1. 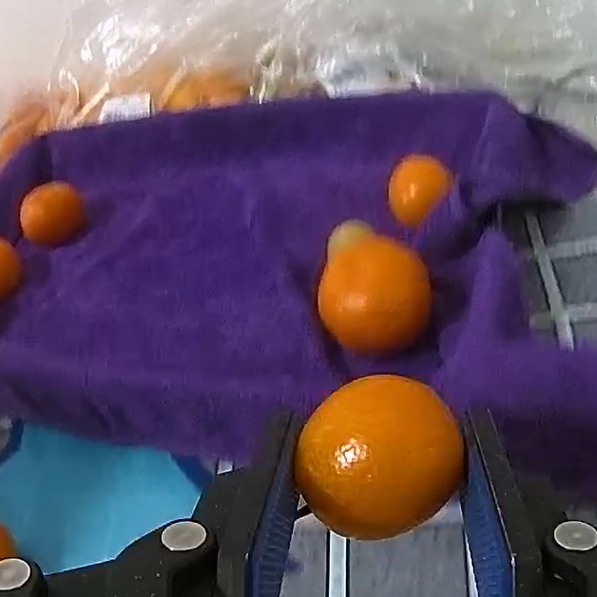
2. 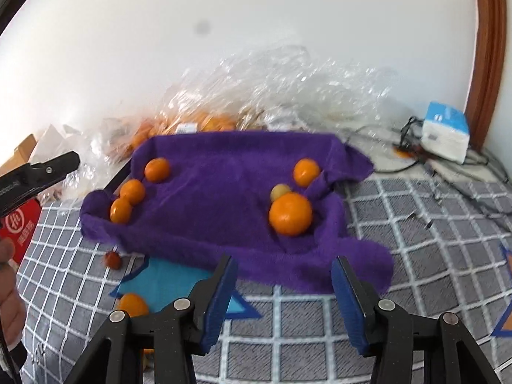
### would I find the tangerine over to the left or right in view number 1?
right

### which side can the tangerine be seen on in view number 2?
left

